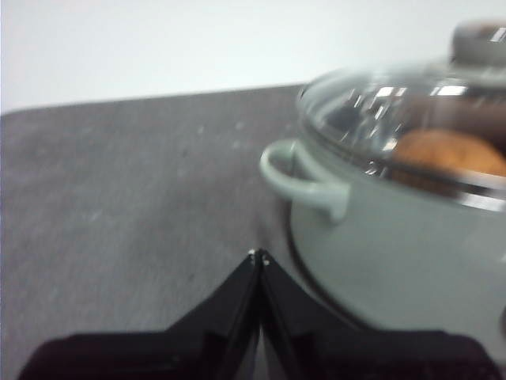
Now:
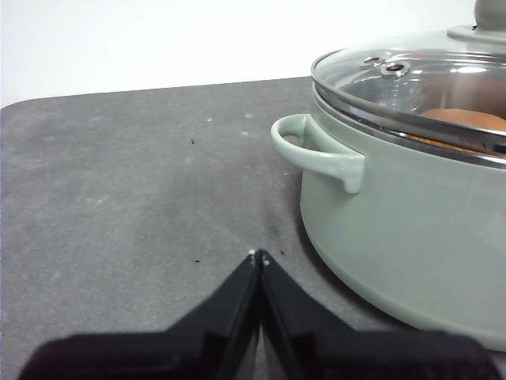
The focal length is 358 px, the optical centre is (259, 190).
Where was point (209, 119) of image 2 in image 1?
[201, 130]
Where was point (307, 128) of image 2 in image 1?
[294, 156]
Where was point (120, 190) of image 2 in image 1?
[114, 204]
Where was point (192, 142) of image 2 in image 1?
[184, 154]
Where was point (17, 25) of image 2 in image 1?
[8, 35]
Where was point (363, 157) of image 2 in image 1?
[346, 192]
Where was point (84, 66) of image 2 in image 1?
[75, 75]
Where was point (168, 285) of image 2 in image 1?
[163, 302]
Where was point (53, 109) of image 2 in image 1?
[44, 119]
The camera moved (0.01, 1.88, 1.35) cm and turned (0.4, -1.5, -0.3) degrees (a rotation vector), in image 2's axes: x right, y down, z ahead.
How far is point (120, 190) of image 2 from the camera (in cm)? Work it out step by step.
In image 1: (114, 204)
Lens distortion: small
Without the rotation = (114, 204) rotated by (-0.4, 1.5, 0.3) degrees = (125, 206)
Disparity in y = 206 - 190 = 16 px
Pixels from centre = 206 - 190 = 16 px
Depth = (focal length * move down - pixels from centre * move ahead) / disparity = (358 * 1.88 - 16 * 1.35) / 16 = (673.04 - 21.6) / 16 = 651.44 / 16 = 40.7 cm
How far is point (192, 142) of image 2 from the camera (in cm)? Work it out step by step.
In image 1: (184, 154)
Lens distortion: small
Without the rotation = (184, 154) rotated by (-0.4, 1.5, 0.3) degrees = (194, 156)
Disparity in y = 156 - 142 = 14 px
Pixels from centre = 156 - 190 = -34 px
Depth = (focal length * move down - pixels from centre * move ahead) / disparity = (358 * 1.88 - (-34) * 1.35) / 14 = (673.04 - (-45.9)) / 14 = 718.94 / 14 = 51.4 cm
